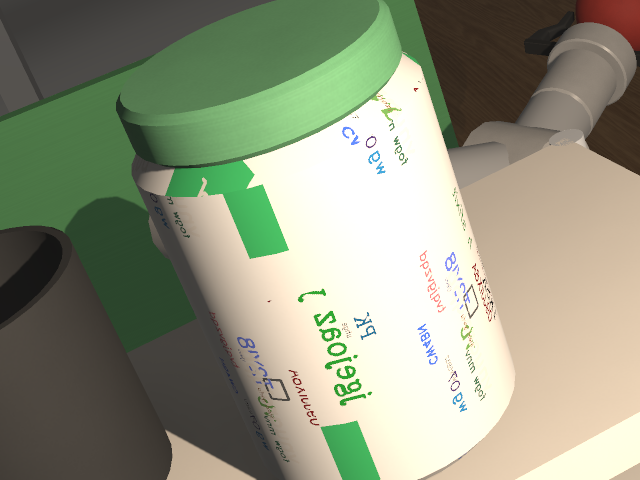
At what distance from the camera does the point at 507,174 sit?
1.548 ft

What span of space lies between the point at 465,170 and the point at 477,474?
1.865 ft

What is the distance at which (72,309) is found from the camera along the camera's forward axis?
33.8cm

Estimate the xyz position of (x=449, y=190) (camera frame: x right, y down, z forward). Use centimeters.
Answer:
(3.4, -1.3, 31.2)

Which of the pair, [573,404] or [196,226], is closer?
[196,226]

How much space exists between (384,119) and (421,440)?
0.089m

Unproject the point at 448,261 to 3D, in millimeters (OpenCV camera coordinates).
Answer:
(34, 6, 310)

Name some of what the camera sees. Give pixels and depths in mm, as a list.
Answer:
- jar (321, 239): 288 mm

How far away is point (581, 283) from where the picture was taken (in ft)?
1.277

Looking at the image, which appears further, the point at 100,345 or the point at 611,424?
the point at 100,345

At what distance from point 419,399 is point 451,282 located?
0.032 metres

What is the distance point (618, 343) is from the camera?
35.6 cm

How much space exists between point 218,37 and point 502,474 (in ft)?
0.466

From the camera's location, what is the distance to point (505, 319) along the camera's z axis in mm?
386

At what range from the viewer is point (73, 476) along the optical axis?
0.341 metres

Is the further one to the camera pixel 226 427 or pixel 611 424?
pixel 226 427

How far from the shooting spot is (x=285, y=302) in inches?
11.67

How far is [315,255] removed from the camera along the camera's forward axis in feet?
0.950
